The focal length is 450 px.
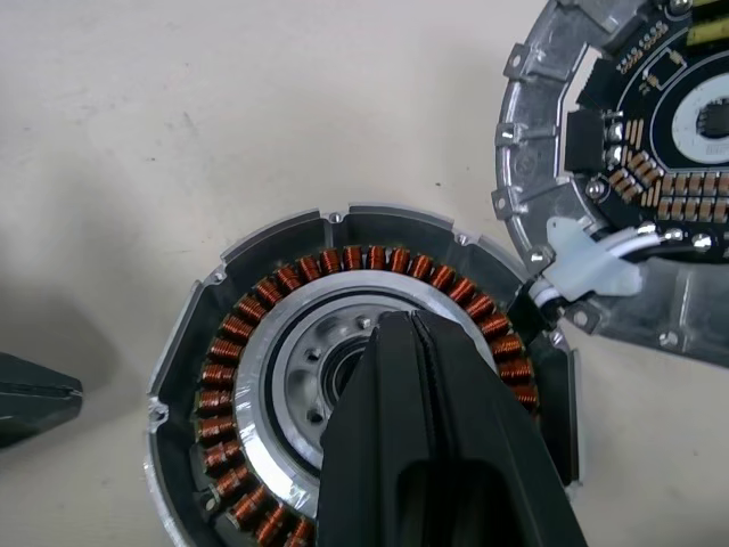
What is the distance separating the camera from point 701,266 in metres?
0.087

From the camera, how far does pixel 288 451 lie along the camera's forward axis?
9.7cm

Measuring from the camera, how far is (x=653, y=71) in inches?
3.77

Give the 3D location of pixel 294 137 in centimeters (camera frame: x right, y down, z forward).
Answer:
(-2.4, -5.0, 17.0)

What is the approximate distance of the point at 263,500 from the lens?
0.307ft

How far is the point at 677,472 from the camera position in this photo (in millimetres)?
117

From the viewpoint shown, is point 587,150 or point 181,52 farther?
point 181,52

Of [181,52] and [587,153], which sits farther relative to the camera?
[181,52]

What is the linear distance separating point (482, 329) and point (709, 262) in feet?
0.155

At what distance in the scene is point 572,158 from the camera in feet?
0.352

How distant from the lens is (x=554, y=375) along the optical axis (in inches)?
4.11

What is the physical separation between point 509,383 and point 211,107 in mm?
150

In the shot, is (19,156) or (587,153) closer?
(587,153)

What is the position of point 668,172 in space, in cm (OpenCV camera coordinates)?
(6.5, -2.1, 9.4)

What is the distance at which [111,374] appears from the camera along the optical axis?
0.414ft

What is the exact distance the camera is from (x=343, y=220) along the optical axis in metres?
0.125

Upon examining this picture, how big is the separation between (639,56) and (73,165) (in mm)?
179

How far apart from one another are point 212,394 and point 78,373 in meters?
0.050

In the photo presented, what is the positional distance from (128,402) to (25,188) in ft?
0.303

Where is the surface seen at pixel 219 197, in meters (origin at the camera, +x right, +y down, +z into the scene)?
(-0.048, -0.026, 0.156)

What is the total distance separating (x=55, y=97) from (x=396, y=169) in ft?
0.471
